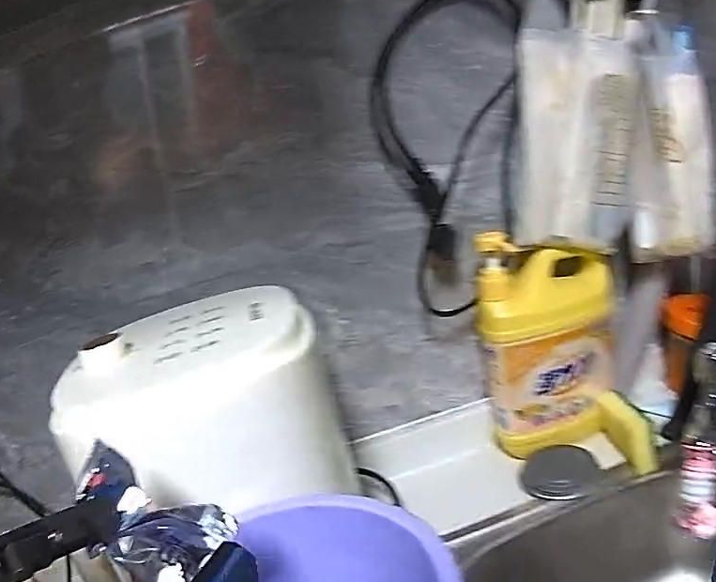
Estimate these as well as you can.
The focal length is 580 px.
The estimated depth of point (300,380) from the camera is 0.365 m.
The estimated depth of point (387,57) from the camera is 0.537 m.
The estimated depth of point (316,7) from the camera is 0.512 m.
The estimated depth of point (459,89) from the camera is 0.558 m.
The estimated depth of point (405,579) from the camera is 0.303 m.
The estimated depth of point (669,195) from the camera is 0.533 m.
